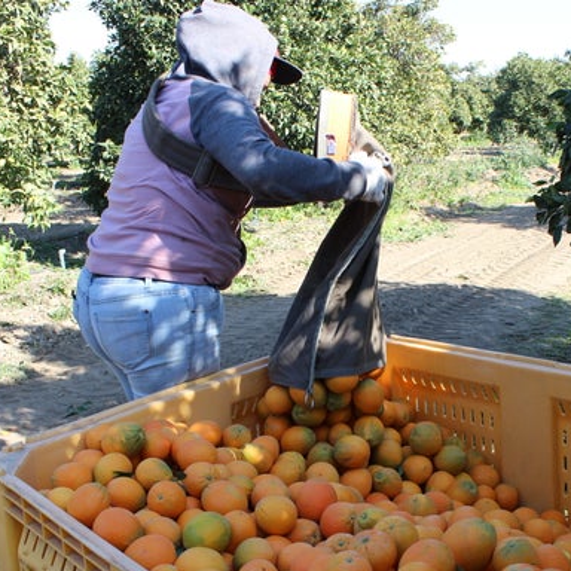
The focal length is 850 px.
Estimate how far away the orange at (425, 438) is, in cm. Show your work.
Edges: (407, 438), (443, 438)
Actual size ≈ 12.8 cm
Size in the image = 443 - 407 = 36 px
Distance from the camera = focal length * actual size / size in the image = 850 * 12.8 / 36 = 302.2 cm
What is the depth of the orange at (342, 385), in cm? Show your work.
Edges: (324, 384), (360, 380)
Actual size ≈ 12.4 cm
Size in the image = sqrt((360 - 324)^2 + (384 - 380)^2) = 36 px
Distance from the camera = focal length * actual size / size in the image = 850 * 12.4 / 36 = 292.8 cm
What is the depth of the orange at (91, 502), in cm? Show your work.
Edges: (104, 486), (75, 519)
Actual size ≈ 11.0 cm
Size in the image = sqrt((104 - 75)^2 + (519 - 486)^2) = 44 px
Distance from the camera = focal length * actual size / size in the image = 850 * 11.0 / 44 = 212.5 cm
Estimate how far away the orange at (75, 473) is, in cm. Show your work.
Edges: (51, 483), (98, 460)
Actual size ≈ 14.3 cm
Size in the image = sqrt((98 - 51)^2 + (483 - 460)^2) = 52 px
Distance from the camera = focal length * actual size / size in the image = 850 * 14.3 / 52 = 233.8 cm
